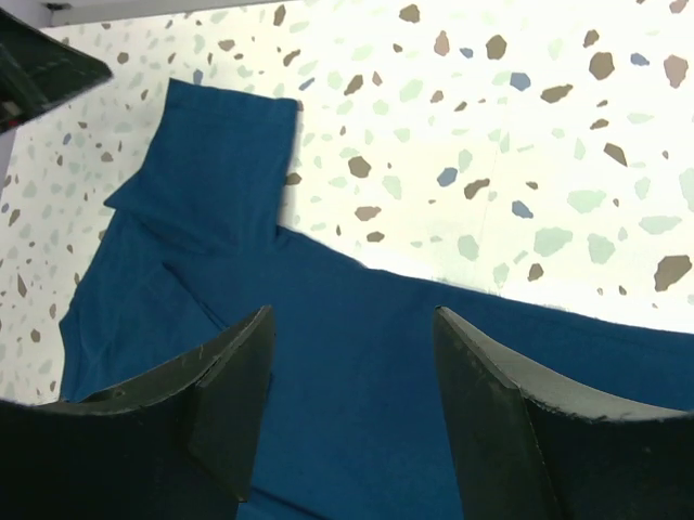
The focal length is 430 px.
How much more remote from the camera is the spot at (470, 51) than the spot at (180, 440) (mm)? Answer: 240 millimetres.
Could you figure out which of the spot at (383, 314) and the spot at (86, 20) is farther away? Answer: The spot at (86, 20).
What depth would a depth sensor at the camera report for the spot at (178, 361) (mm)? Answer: 94 millimetres.
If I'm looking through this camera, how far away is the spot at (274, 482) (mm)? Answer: 331 millimetres.
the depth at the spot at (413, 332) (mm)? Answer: 301 millimetres.
